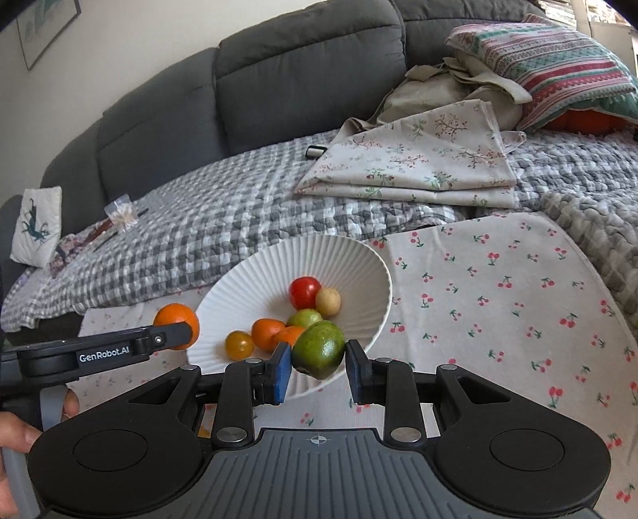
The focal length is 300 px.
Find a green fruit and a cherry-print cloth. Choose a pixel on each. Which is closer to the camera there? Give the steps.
Green fruit: at (319, 349), depth ≈ 12.6 cm
Cherry-print cloth: at (499, 288), depth ≈ 25.1 cm
Compare the depths: 12.6 < 25.1
Answer: green fruit
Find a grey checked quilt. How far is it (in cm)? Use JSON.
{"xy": [223, 216], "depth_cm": 44.6}
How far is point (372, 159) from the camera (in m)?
0.43
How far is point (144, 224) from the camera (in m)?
0.56
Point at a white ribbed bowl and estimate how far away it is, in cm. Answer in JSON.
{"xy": [351, 256], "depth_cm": 31.8}
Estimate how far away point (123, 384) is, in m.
0.32
